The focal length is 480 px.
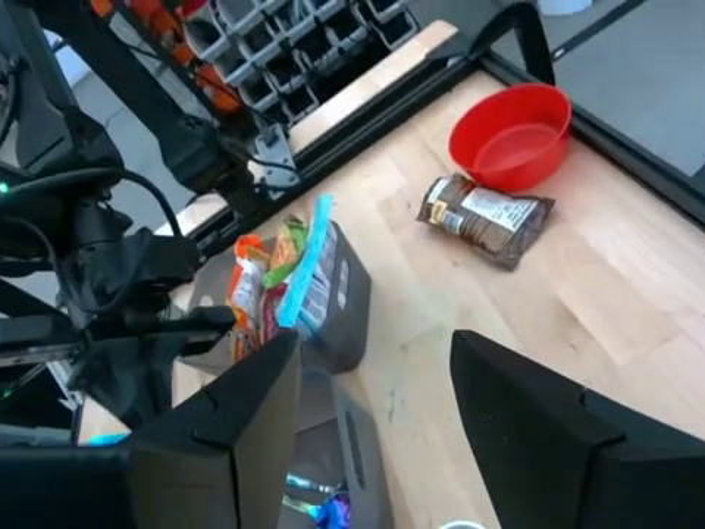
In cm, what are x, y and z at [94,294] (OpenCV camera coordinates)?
(-17.7, 2.1, 31.5)

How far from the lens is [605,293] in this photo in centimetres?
38.5

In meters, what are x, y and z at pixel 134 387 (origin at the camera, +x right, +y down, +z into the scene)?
(-0.149, 0.083, 0.313)

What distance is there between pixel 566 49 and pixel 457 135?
5.549 feet

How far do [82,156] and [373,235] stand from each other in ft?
1.032

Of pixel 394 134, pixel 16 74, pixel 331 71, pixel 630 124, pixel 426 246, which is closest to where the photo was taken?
pixel 16 74

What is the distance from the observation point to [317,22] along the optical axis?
6.736ft

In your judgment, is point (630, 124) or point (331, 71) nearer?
point (630, 124)

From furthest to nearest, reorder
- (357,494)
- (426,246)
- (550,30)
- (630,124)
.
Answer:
(550,30)
(630,124)
(426,246)
(357,494)

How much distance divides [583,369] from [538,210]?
0.155 meters

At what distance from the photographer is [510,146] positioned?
52.6cm

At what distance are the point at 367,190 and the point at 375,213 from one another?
48 millimetres

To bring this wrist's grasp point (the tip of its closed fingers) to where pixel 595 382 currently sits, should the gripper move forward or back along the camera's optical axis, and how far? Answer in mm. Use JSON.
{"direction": "forward", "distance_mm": 243}

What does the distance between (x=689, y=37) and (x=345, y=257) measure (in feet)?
5.750

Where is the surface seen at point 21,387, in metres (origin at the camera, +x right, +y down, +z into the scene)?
(-0.577, 0.214, 0.788)

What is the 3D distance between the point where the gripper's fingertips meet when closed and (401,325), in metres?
0.365

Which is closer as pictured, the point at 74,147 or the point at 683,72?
the point at 74,147

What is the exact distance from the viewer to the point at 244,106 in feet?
7.236

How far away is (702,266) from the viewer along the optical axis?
0.360 metres

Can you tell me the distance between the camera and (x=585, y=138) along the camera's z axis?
1.541 ft

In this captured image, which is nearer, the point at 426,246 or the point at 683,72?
the point at 426,246

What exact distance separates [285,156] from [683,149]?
125.0cm

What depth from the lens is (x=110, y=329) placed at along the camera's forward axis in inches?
12.59

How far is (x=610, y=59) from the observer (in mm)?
1738

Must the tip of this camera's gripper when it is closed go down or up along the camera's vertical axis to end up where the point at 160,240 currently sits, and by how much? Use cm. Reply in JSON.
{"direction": "up", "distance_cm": 3.6}

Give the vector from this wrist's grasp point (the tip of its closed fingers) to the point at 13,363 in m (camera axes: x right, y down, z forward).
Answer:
(-0.216, 0.042, 0.172)

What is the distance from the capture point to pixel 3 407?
2.703 ft
